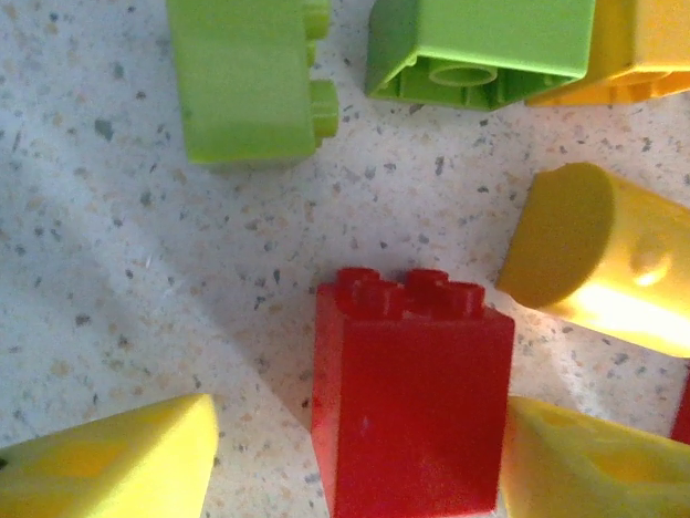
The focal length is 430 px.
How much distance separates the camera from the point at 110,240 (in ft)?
0.295

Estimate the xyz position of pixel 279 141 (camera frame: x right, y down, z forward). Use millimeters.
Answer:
(-10, -17, 64)

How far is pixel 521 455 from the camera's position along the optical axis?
8.0cm

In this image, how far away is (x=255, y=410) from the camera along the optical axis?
101mm

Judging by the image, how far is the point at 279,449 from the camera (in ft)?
0.339

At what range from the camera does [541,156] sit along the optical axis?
0.350 feet

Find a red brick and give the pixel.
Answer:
(411, 399)

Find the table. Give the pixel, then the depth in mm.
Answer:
(126, 271), 91 mm

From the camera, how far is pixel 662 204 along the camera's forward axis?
0.287ft

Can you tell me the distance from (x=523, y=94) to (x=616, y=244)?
0.035m

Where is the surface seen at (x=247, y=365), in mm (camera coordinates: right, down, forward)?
(-23, 25, 99)

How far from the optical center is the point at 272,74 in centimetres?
6.2

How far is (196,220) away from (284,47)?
45 millimetres

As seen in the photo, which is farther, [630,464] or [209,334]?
[209,334]

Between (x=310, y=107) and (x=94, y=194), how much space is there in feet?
0.174

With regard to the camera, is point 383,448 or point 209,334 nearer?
point 383,448

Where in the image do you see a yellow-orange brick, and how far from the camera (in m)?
[607,260], 0.080 m

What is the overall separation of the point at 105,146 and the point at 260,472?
8.1cm

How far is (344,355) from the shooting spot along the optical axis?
7.2 cm
